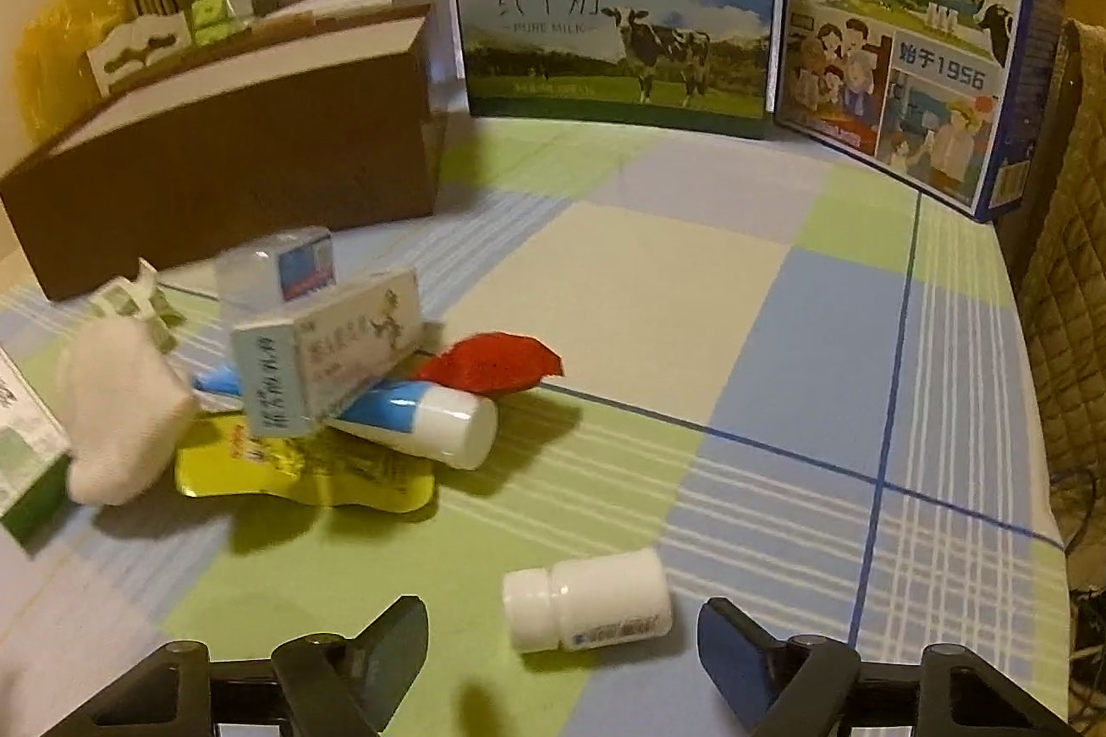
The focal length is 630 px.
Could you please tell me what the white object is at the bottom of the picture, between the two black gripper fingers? It is a small white plastic bottle with a white cap.
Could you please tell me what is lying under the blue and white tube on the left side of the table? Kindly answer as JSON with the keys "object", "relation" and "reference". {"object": "shiny yellow packet", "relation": "under", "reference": "blue and white tube"}
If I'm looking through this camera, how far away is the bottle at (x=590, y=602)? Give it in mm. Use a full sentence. Judging by eye, the bottle at (x=590, y=602) is 178 mm from the camera.
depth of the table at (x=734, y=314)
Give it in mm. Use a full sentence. The depth of the table at (x=734, y=314) is 308 mm.
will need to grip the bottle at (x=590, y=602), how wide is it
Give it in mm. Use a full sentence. A gripper closing on the bottle at (x=590, y=602) needs an opening of about 27 mm.
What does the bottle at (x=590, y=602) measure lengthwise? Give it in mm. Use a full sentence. Along its longest axis, the bottle at (x=590, y=602) measures 48 mm.
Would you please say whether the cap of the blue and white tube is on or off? The tube's cap is on.
